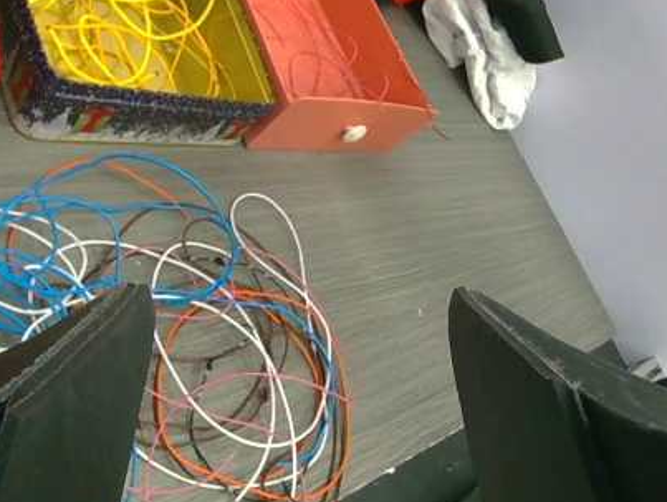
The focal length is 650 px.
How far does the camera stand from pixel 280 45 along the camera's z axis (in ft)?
1.917

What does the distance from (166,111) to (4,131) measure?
3.68 inches

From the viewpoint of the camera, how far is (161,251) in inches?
15.65

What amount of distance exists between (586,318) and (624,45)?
33.9 centimetres

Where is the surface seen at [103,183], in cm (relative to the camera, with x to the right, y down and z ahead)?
(-14.1, -4.2, 39.2)

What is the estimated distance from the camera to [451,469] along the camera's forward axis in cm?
49.8

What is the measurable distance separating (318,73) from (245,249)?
238 millimetres

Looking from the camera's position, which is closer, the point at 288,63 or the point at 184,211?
the point at 184,211

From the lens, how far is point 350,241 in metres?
0.525

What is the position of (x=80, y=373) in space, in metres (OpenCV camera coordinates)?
(-0.040, 0.019, 0.102)

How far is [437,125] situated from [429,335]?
280 millimetres

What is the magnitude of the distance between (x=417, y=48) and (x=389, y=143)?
23.4 centimetres

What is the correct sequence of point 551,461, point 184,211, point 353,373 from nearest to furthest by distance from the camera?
point 551,461 < point 184,211 < point 353,373

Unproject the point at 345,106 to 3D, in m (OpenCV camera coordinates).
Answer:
(0.009, -0.110, 0.493)

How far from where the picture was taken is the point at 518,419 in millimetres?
103

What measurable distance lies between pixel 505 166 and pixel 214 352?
516 millimetres

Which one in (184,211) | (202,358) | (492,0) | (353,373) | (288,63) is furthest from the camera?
(492,0)

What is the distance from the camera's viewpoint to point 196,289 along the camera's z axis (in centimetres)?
40.1

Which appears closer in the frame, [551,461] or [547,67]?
[551,461]

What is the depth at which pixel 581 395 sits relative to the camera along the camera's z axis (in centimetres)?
8.4

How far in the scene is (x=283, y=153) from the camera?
519 mm

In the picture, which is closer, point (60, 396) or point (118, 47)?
point (60, 396)

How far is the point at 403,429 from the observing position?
46.9 centimetres
